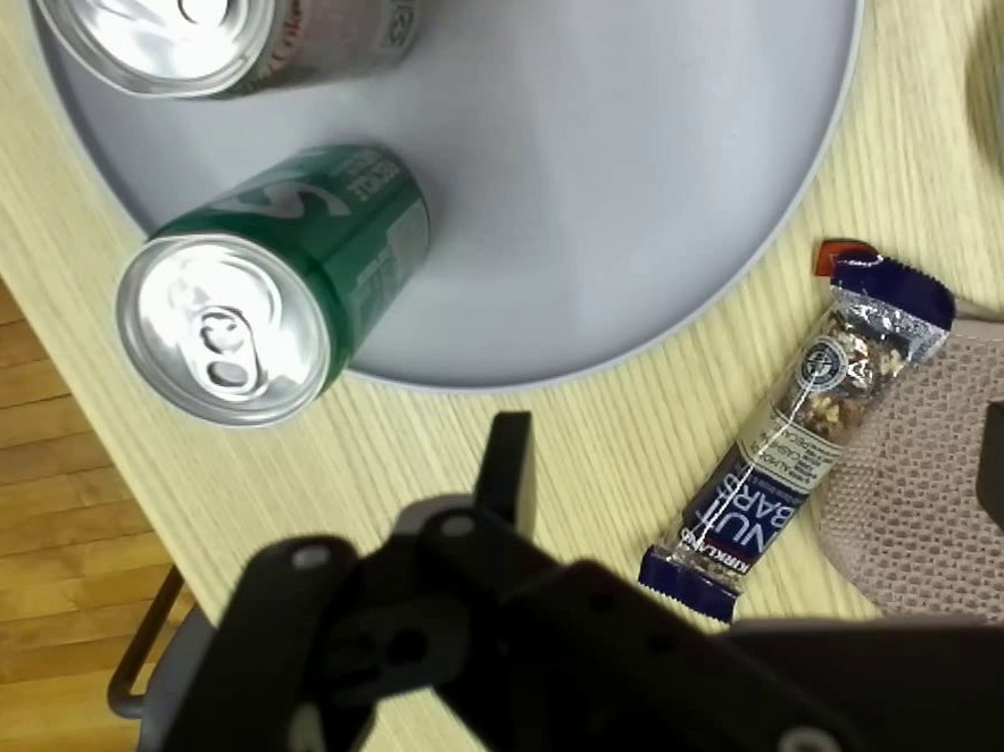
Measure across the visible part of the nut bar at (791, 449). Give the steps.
Real size ≈ 15.7 cm
Edge pixels: (691, 606), (909, 268)
Size in pixels = √((909 − 691)² + (606 − 268)²) = 402 px
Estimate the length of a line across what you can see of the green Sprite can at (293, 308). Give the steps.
Real size ≈ 5.4 cm
Edge pixels: (231, 192), (331, 380)
Size in pixels = √((331 − 231)² + (380 − 192)²) = 213 px
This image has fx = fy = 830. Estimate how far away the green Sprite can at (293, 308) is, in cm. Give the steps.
Distance = focal length × real size / size in pixels = 830 × 5.4 / 213 = 21.0 cm
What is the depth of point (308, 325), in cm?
20.3
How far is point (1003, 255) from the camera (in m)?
0.293
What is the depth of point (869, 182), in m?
0.287
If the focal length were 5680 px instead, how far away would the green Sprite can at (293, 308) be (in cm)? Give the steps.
Distance = focal length × real size / size in pixels = 5680 × 5.4 / 213 = 144.0 cm
